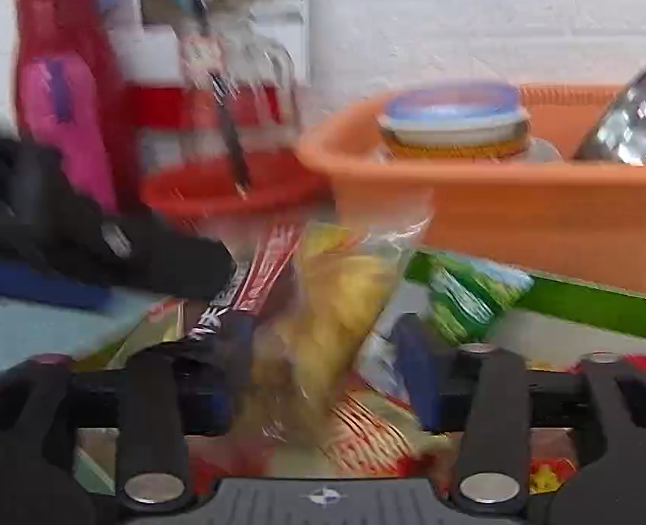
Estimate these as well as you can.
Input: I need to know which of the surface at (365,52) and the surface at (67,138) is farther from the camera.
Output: The surface at (365,52) is farther.
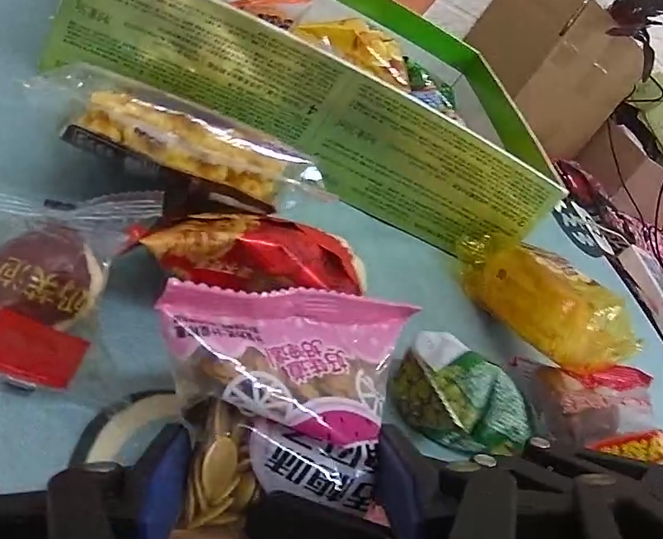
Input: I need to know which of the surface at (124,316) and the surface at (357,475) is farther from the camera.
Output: The surface at (124,316) is farther.
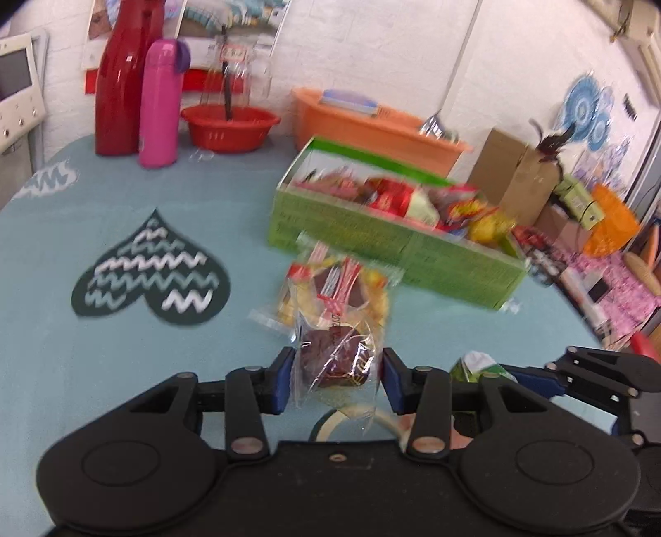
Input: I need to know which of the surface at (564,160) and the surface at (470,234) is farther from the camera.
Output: The surface at (564,160) is farther.
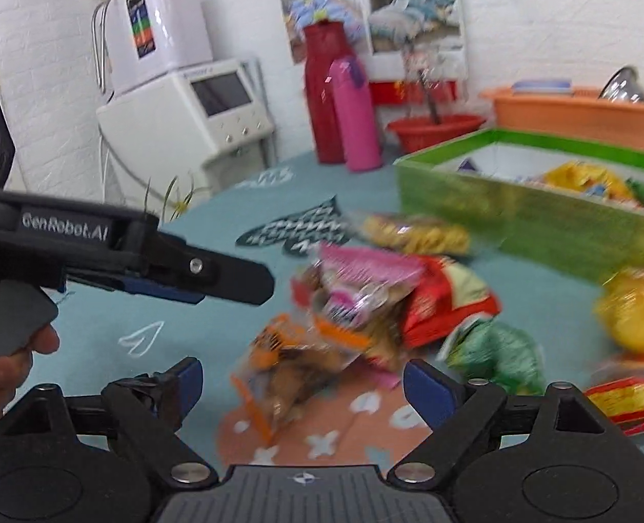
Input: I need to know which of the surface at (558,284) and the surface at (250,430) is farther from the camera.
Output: The surface at (558,284) is farther.
